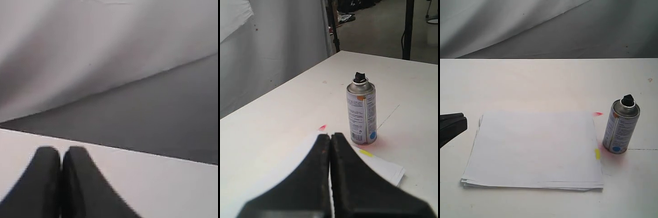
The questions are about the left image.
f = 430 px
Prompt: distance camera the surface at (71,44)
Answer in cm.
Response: Roughly 103.5 cm.

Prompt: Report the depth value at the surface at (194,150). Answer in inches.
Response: It's roughly 41.5 in from the lens.

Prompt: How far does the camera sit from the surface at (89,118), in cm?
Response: I'd say 111.3 cm.

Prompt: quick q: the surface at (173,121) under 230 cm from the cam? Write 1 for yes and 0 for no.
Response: 1

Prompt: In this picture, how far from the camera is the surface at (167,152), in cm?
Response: Looks like 108.2 cm.

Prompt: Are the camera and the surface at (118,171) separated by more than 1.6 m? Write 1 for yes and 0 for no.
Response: 0

